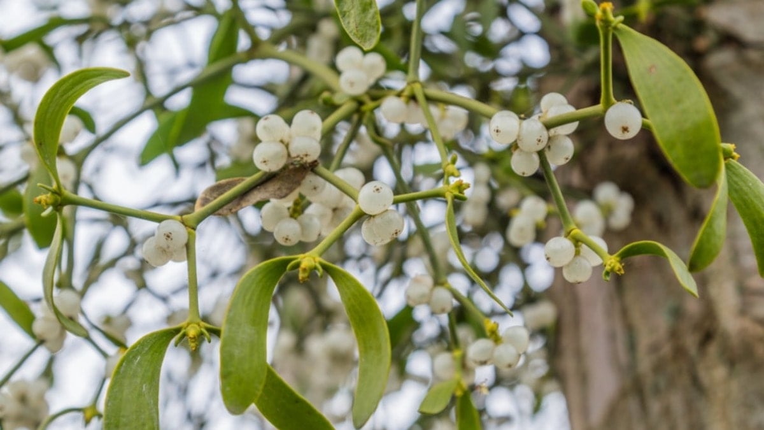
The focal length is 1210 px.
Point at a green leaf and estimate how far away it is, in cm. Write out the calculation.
Location: (365, 339)
Endpoints: (350, 274), (375, 408)
Apparent size = √((375 − 350)² + (408 − 274)²) = 136 px
True size ≈ 3.3 cm
Distance from the camera = focal length × true size ÷ apparent size = 1210 × 3.3 ÷ 136 = 29.4 cm
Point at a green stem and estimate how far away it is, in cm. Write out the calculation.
Location: (113, 208)
Endpoints: (61, 197), (179, 219)
Apparent size = √((179 − 61)² + (219 − 197)²) = 120 px
True size ≈ 3.0 cm
Distance from the camera = focal length × true size ÷ apparent size = 1210 × 3.0 ÷ 120 = 30.2 cm
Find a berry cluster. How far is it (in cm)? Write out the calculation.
Location: (287, 140)
Endpoints: (252, 155), (321, 125)
Apparent size = √((321 − 252)² + (155 − 125)²) = 75 px
True size ≈ 2.0 cm
Distance from the camera = focal length × true size ÷ apparent size = 1210 × 2.0 ÷ 75 = 32.3 cm
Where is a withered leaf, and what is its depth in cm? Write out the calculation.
Location: (256, 192)
Endpoints: (194, 207), (314, 164)
Apparent size = √((314 − 194)² + (207 − 164)²) = 127 px
True size ≈ 3.4 cm
Distance from the camera = focal length × true size ÷ apparent size = 1210 × 3.4 ÷ 127 = 32.4 cm
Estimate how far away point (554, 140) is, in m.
0.318
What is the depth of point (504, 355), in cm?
37.1
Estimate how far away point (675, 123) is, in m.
0.260
